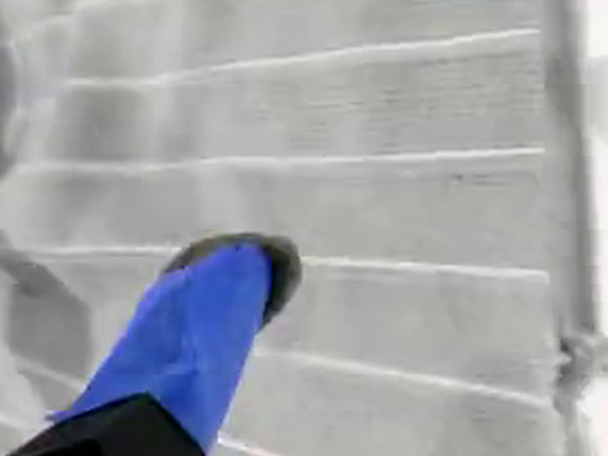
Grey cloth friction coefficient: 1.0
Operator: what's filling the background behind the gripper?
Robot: A grey fabric with white stripes fills most of the background.
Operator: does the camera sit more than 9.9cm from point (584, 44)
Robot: Yep
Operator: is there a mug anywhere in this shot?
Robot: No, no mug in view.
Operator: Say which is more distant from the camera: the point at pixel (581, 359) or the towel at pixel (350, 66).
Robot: The towel
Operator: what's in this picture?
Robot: A blue-covered gripper finger with a dark tip is over a grey cloth with thin white stripes.
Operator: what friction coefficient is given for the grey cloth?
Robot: 1.0
